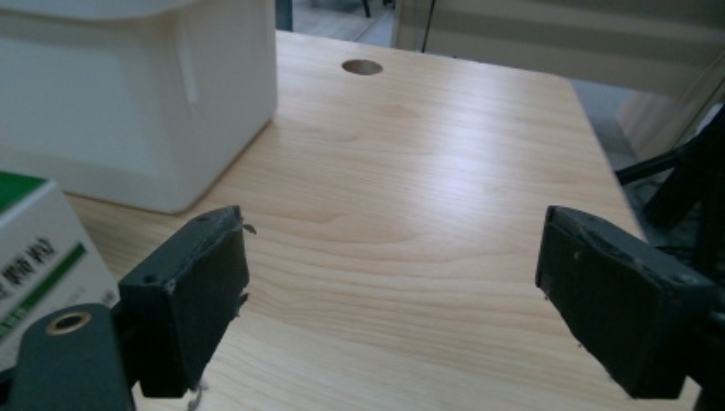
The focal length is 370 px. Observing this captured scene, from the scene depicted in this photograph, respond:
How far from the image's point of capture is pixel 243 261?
0.304 feet

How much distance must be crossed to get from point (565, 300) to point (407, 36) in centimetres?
151.3

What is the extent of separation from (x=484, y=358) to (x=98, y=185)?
0.23 metres

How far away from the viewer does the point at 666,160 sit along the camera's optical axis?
1096 millimetres

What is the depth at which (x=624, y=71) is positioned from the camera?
1.33m

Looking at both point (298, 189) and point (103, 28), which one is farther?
point (298, 189)

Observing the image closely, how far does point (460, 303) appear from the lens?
194mm

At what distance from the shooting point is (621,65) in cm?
131.9

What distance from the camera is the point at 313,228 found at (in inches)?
8.98

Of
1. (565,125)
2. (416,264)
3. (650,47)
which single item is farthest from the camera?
(650,47)

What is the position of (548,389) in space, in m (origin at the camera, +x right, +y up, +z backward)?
(0.082, -0.082, -0.163)

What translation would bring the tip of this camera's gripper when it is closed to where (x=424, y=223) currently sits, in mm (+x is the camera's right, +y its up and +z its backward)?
(32, -5, -127)

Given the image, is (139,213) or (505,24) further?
(505,24)

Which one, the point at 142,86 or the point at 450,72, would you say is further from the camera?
the point at 450,72

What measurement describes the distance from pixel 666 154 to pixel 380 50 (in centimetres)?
108.0

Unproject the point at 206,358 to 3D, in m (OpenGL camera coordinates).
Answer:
(-0.031, -0.031, -0.074)

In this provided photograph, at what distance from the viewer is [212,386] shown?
15.4cm

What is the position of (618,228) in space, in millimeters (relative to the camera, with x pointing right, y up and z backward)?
(54, -5, -78)

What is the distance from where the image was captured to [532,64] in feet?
4.52

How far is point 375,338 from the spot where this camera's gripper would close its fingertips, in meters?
0.09

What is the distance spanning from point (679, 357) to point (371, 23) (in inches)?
133.13

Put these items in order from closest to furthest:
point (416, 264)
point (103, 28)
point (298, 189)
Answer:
point (103, 28)
point (416, 264)
point (298, 189)

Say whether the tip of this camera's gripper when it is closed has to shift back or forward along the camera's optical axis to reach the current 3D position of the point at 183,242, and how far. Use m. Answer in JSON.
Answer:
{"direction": "back", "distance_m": 0.036}

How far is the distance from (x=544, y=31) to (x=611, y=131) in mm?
699

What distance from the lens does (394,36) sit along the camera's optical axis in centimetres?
147.0

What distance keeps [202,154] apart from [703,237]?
129.0 cm

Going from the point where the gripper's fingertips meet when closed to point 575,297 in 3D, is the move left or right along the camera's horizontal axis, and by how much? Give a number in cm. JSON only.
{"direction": "right", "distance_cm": 3.8}
